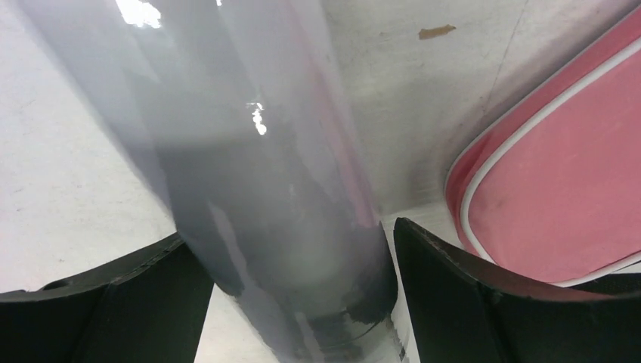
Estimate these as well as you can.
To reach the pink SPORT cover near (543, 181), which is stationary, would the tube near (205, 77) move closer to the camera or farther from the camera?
farther
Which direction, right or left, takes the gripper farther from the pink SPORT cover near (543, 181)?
left
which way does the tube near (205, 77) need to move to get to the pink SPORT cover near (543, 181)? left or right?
right
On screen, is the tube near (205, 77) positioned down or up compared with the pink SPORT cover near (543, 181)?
up
